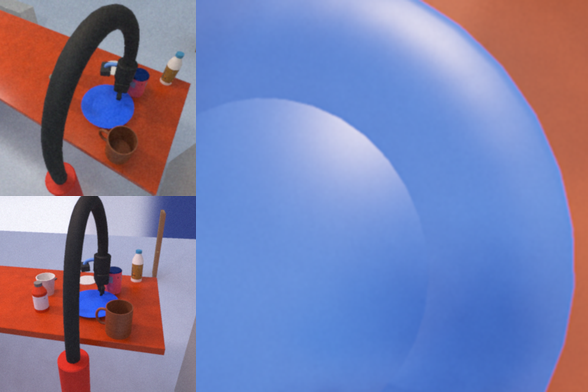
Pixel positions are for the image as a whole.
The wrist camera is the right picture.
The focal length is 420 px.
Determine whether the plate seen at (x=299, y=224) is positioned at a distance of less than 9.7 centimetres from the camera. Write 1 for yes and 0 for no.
0

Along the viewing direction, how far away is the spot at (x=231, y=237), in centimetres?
Around 13.5 centimetres.

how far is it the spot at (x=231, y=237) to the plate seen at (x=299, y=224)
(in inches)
The distance is about 1.0 inches.

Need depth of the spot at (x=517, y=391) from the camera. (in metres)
Roughly 0.119 metres from the viewpoint.

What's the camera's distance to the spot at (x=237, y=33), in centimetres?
13.0 centimetres.

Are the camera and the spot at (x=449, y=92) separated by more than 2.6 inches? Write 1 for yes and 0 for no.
1

